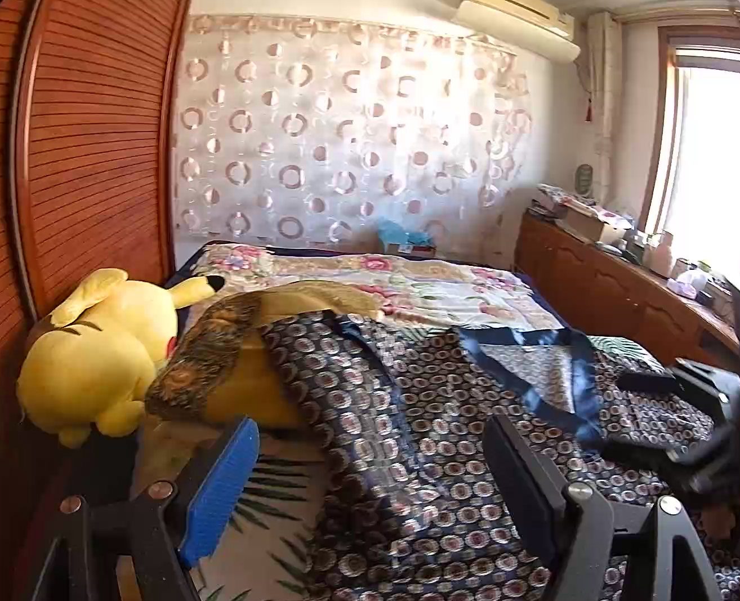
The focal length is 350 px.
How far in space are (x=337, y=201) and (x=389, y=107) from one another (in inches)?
25.10

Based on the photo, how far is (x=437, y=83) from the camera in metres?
1.72

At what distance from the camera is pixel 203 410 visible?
8.78 inches

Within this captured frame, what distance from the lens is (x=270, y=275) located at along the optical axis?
1.18 meters

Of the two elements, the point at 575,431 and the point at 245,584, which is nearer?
the point at 245,584

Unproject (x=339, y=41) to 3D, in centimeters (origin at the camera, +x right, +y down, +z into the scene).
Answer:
(-16.8, -145.9, 155.0)

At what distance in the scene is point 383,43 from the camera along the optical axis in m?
1.59

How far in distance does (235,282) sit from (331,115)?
119.7 centimetres

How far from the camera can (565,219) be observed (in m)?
1.76

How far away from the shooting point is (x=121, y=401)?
39.3 cm

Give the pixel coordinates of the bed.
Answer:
(378, 285)

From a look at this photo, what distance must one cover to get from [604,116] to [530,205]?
2.731 ft

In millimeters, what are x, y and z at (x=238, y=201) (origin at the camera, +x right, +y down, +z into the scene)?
(-758, -587, 1869)

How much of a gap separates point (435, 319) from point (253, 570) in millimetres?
934

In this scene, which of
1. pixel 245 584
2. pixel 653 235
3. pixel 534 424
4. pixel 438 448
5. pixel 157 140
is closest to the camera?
pixel 245 584

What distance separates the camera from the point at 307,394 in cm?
23.1

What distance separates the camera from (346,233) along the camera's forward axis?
205.5 centimetres

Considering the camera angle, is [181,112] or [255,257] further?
[181,112]
